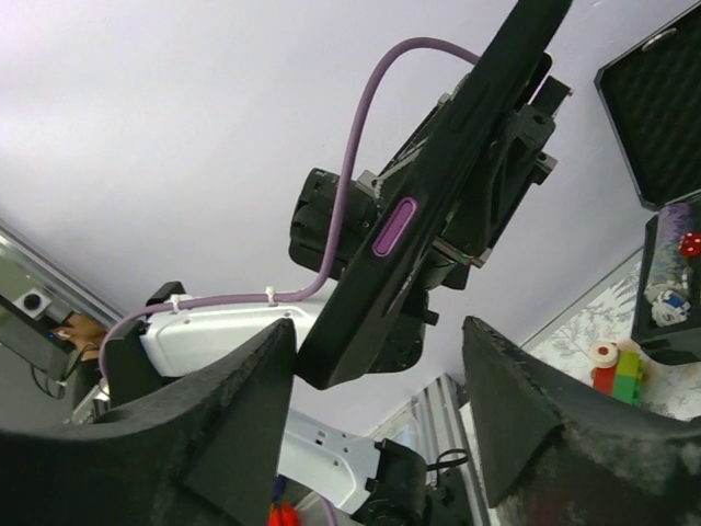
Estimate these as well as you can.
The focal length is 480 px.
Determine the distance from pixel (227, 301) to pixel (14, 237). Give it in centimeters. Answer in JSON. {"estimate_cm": 53.5}
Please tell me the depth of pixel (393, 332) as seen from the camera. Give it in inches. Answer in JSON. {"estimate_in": 13.4}
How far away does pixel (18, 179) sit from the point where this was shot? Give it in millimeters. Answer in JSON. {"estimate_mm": 733}
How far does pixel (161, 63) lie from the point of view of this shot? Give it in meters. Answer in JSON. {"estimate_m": 0.664}
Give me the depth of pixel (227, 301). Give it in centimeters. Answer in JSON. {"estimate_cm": 42.0}
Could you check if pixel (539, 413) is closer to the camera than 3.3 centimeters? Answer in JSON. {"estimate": false}
